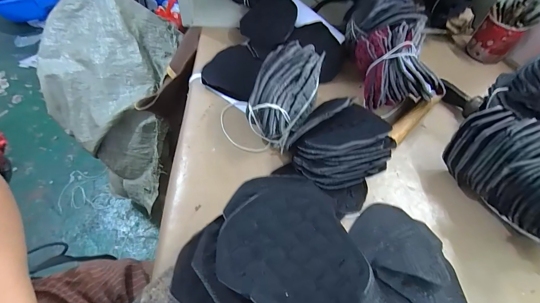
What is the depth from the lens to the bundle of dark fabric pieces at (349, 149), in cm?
34.5
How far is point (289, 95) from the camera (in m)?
0.338
